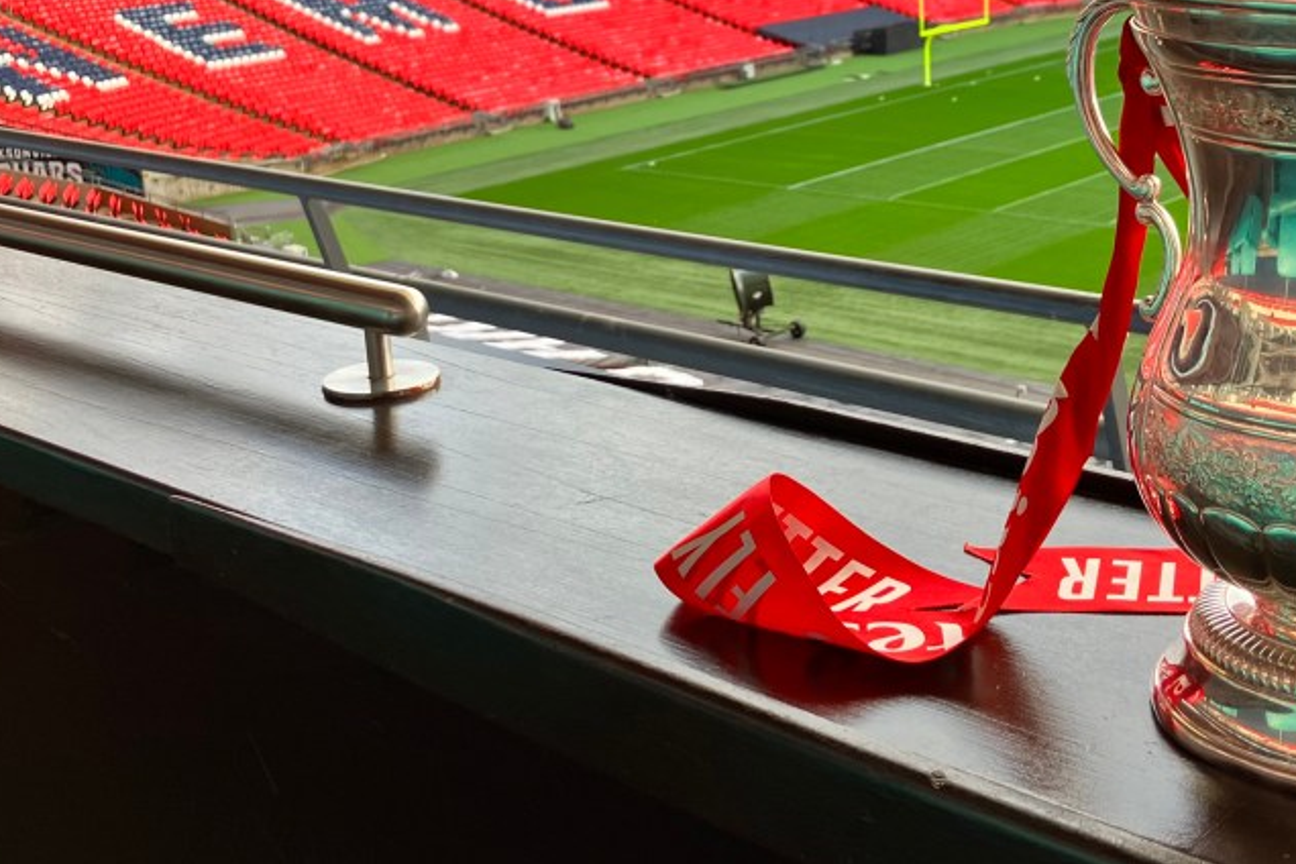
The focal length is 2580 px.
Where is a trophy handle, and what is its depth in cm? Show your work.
Position in the image: (1107, 149)
Edges: (1083, 11), (1164, 300)
Size in the image = sqrt((1164 - 1083)^2 + (300 - 11)^2) = 300 px
Actual size: about 17.8 cm
Distance = focal length * actual size / size in the image = 2580 * 17.8 / 300 = 153.1 cm
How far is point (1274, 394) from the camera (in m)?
1.503
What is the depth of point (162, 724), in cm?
169.2
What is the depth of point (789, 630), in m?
1.562
